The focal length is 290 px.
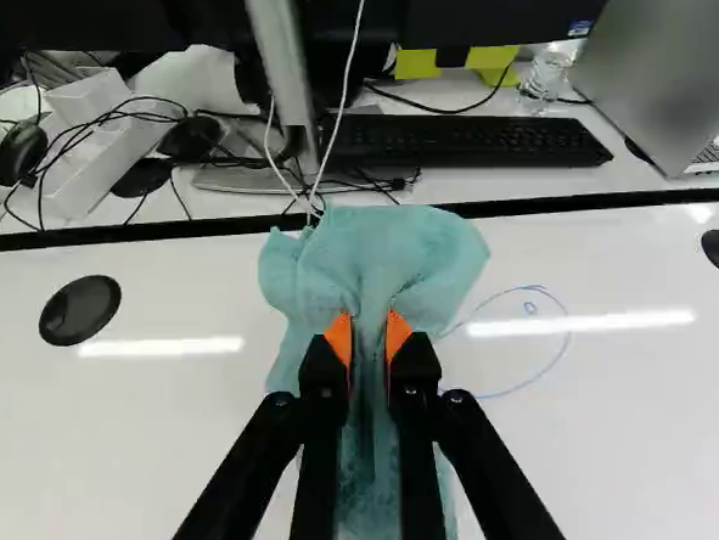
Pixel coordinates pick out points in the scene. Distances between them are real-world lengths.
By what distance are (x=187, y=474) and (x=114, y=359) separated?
0.148 metres

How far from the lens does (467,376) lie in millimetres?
290

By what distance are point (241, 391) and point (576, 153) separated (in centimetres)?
55.1

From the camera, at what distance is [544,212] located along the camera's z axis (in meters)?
0.415

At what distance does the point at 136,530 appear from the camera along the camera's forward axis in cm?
23.1

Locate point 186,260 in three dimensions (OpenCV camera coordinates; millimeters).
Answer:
(-219, -11, 374)

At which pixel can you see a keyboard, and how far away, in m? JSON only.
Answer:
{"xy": [473, 141], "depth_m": 0.438}

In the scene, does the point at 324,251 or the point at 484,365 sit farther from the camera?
the point at 484,365

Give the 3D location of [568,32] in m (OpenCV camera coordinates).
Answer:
(0.280, -0.319, 0.376)

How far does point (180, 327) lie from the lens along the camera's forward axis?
326mm

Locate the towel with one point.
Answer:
(376, 257)

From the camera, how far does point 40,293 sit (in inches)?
13.77

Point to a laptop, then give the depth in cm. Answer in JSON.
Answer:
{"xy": [668, 69], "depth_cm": 39.5}

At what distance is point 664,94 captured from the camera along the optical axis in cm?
40.6

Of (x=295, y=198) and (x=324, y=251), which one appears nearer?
(x=324, y=251)

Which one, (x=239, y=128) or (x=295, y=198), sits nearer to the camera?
(x=295, y=198)

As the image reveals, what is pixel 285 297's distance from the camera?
0.194 metres

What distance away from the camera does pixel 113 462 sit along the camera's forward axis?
0.844 ft

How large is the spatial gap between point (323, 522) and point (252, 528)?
0.114 ft
